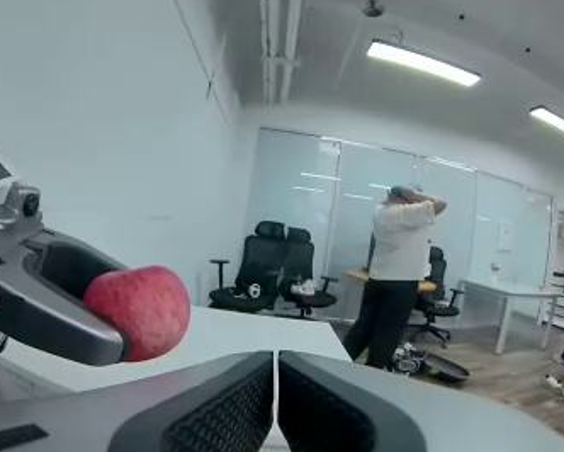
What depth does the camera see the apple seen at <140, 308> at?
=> ~138 millimetres
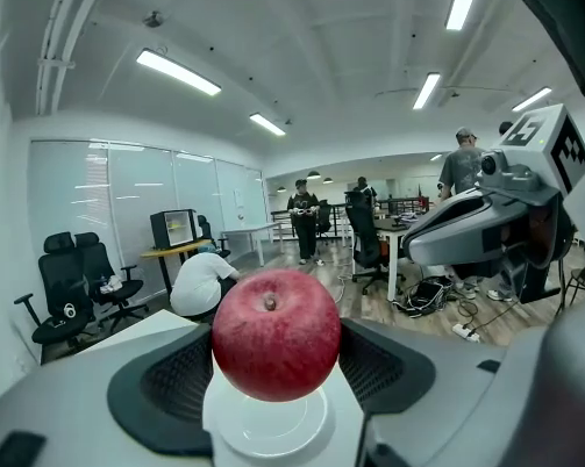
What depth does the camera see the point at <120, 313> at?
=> ~1304 millimetres
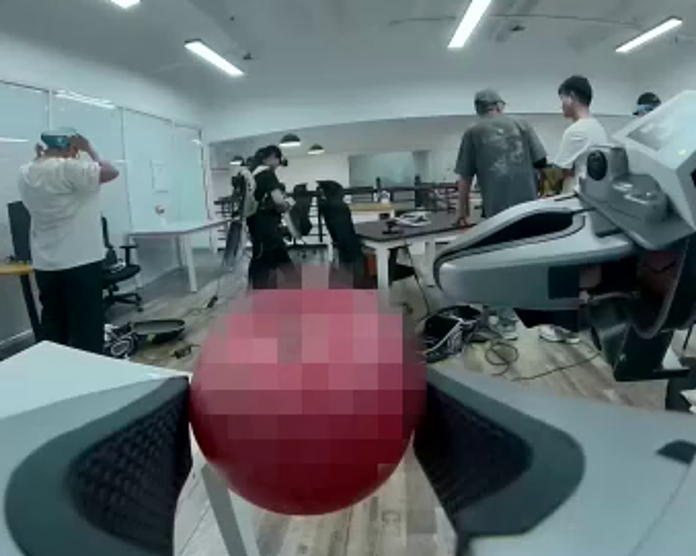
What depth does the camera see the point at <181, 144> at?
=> ~4070 millimetres
